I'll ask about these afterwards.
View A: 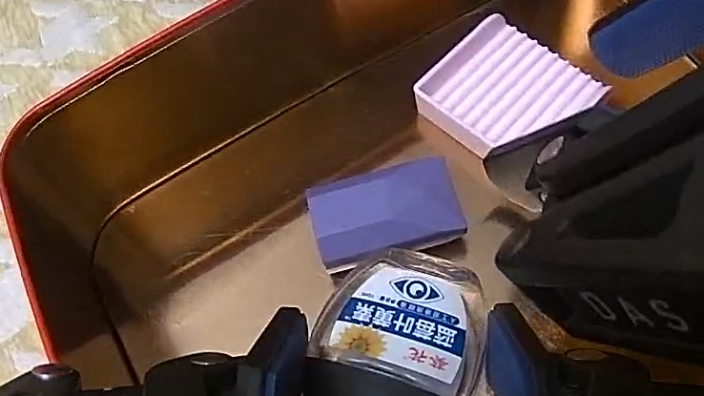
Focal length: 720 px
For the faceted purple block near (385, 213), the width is 2.0 cm.
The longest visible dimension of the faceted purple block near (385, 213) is 3.6 cm.
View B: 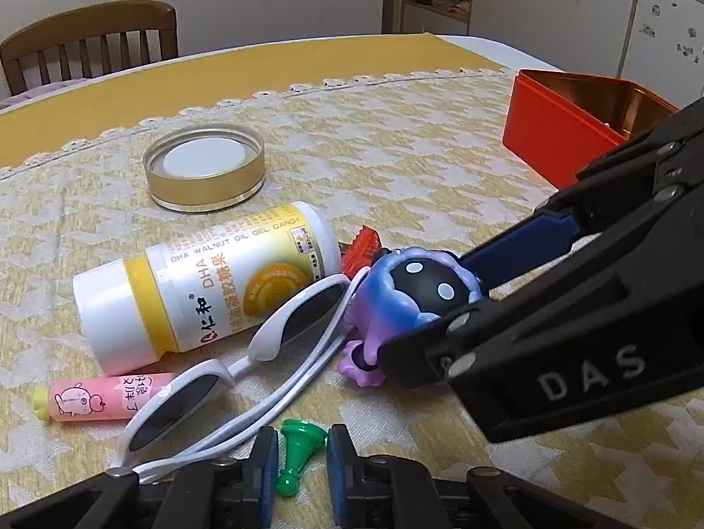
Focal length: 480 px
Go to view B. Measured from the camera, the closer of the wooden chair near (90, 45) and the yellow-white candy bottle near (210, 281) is the yellow-white candy bottle.
